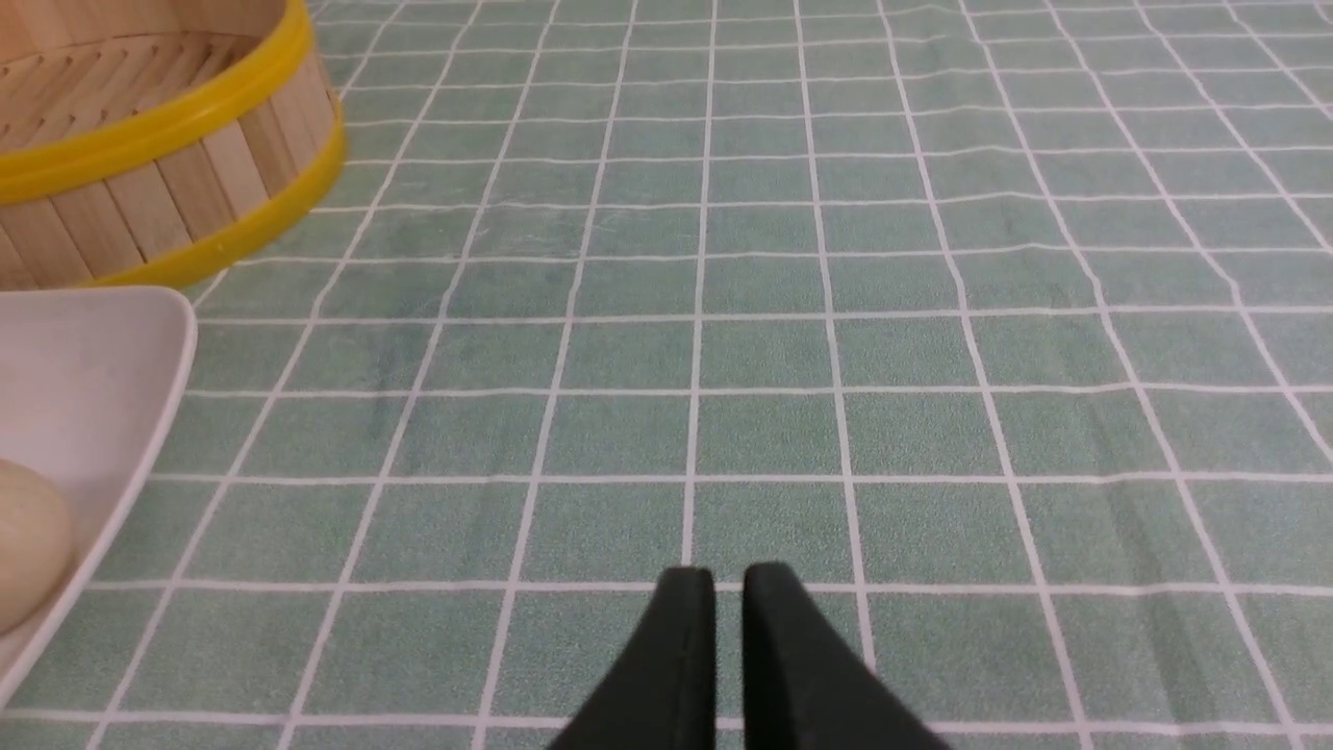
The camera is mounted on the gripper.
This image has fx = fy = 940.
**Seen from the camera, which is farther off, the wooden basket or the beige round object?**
wooden basket

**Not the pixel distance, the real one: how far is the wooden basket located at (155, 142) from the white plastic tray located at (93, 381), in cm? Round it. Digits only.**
9

